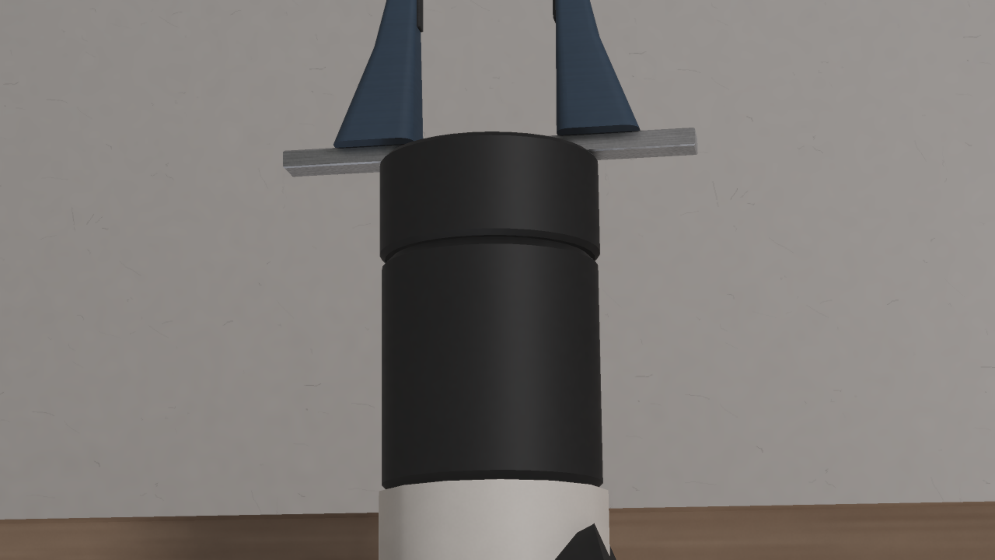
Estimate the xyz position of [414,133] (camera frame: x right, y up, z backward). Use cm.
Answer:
(-2.7, 4.7, -66.9)

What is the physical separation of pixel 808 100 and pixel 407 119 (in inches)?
35.26

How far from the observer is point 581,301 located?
25.17 inches

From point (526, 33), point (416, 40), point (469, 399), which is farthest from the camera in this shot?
point (526, 33)

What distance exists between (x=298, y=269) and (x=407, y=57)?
2.907ft

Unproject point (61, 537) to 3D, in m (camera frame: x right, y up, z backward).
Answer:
(-0.168, -0.099, -0.795)

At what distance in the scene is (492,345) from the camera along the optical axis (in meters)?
0.62

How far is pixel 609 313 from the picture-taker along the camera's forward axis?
1.51 meters

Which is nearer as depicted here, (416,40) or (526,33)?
(416,40)

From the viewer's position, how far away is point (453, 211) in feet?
2.07

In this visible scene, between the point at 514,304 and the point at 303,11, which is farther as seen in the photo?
the point at 303,11

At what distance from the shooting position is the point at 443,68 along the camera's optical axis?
5.139ft

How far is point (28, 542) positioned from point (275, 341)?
29.34 inches

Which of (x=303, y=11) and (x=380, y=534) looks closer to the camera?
(x=380, y=534)

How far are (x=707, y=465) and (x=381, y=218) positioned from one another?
33.52 inches

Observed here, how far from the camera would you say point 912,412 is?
1.46m

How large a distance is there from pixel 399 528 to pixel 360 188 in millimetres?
948

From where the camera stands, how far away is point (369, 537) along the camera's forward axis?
2.552ft

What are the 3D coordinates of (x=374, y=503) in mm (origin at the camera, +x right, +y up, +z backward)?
(-90, -163, -1503)

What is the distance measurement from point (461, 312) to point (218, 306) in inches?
37.33

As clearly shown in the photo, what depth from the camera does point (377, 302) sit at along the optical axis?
1.53 metres

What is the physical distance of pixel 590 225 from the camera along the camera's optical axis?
2.130ft

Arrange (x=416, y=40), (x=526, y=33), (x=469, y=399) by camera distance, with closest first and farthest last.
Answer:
(x=469, y=399)
(x=416, y=40)
(x=526, y=33)
